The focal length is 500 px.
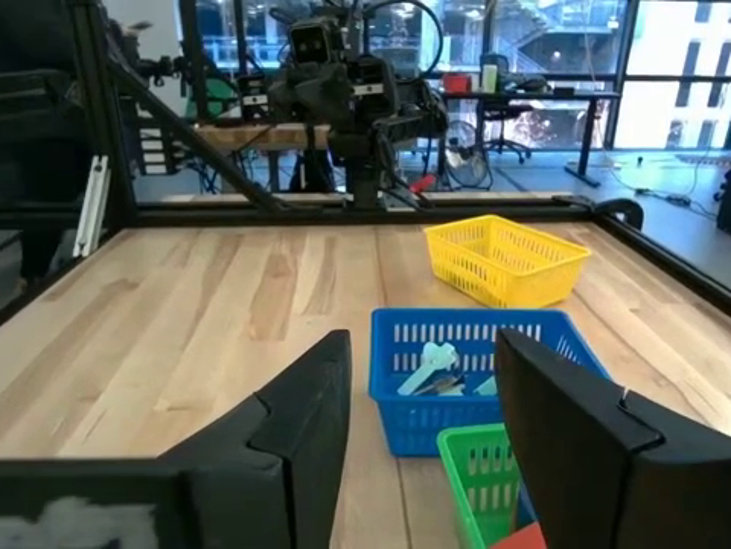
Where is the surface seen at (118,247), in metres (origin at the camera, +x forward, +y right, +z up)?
(0.674, -0.328, 0.036)

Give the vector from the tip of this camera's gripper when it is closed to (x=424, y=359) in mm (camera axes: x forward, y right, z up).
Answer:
(256, 28, -44)

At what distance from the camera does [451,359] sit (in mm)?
360

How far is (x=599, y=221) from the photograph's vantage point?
29.89 inches

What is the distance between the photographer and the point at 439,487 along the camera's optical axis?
1.002 ft

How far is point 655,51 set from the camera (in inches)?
147.66

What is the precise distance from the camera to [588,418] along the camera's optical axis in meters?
0.071

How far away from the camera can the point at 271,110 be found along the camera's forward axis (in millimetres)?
565

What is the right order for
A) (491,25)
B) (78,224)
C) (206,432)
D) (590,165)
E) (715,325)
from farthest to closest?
1. (590,165)
2. (491,25)
3. (78,224)
4. (715,325)
5. (206,432)

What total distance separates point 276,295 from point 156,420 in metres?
0.209

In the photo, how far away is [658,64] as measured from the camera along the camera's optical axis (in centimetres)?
379.2

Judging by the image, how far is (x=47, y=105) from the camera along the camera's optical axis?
72.2 centimetres

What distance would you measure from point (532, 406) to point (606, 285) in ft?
1.756

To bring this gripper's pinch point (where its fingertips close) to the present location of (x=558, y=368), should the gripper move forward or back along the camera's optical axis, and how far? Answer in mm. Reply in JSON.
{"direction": "back", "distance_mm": 22}

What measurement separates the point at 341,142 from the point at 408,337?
15.57 inches

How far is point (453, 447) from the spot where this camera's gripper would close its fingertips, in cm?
17.1

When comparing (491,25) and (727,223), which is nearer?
(727,223)

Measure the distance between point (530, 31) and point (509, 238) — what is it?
372.4 centimetres

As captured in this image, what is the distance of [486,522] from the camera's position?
10.64 inches

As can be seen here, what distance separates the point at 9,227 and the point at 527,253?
731 mm

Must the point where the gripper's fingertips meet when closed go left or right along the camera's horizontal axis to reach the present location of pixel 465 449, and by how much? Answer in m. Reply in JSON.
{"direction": "right", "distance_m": 0.037}

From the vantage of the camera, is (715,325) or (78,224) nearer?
(715,325)

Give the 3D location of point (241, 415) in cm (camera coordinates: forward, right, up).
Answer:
(7.0, -1.7, -2.0)

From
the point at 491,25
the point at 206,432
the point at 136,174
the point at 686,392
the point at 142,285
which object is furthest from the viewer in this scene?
the point at 491,25

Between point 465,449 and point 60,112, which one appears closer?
point 465,449

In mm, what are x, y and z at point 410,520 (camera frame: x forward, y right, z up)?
(285, 26, -142)

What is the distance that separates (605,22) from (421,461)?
4299 millimetres
